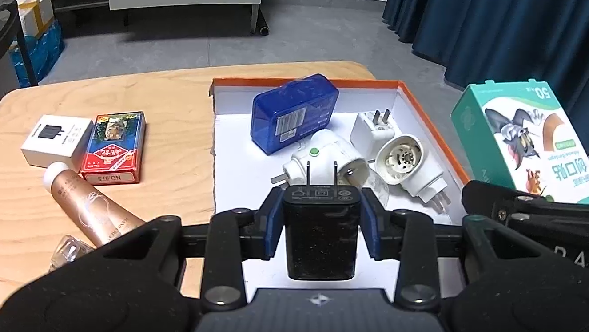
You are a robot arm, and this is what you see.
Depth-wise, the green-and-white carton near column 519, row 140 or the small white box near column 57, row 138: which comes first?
The green-and-white carton
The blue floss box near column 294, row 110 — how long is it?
Approximately 98 mm
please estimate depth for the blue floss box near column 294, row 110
Approximately 316 mm
